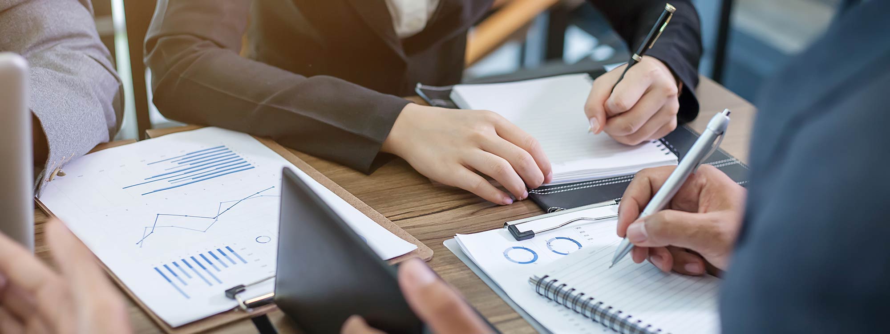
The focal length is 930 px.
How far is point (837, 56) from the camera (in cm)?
45.7
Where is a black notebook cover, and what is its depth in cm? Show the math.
Position in the image: (607, 184)
Endpoints: (417, 93), (746, 181)
Span in the image = sqrt((746 - 417)^2 + (181 - 93)^2) = 341 px
Physical span: about 31.8 cm
Distance from the camera = focal length * physical span / span in the image = 930 * 31.8 / 341 = 86.7 cm
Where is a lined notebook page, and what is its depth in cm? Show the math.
Position in the image: (561, 126)
Endpoints: (455, 85), (675, 162)
Span in the image = sqrt((675 - 455)^2 + (162 - 85)^2) = 233 px
Physical span: about 24.5 cm
Distance from the camera = focal length * physical span / span in the image = 930 * 24.5 / 233 = 97.8 cm
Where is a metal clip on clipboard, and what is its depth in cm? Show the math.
Position in the image: (532, 233)
Endpoints: (507, 230), (620, 200)
Span in the image = sqrt((620 - 507)^2 + (230 - 200)^2) = 117 px
Physical span: about 9.5 cm
Distance from the camera = focal length * physical span / span in the image = 930 * 9.5 / 117 = 75.5 cm
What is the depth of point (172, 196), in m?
0.795
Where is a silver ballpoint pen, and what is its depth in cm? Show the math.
Position in the image: (681, 173)
Endpoints: (610, 267), (728, 110)
Span in the image = sqrt((728 - 610)^2 + (267 - 110)^2) = 196 px
Physical span: about 14.8 cm
Distance from the camera = focal length * physical span / span in the image = 930 * 14.8 / 196 = 70.2 cm
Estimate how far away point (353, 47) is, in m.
1.182
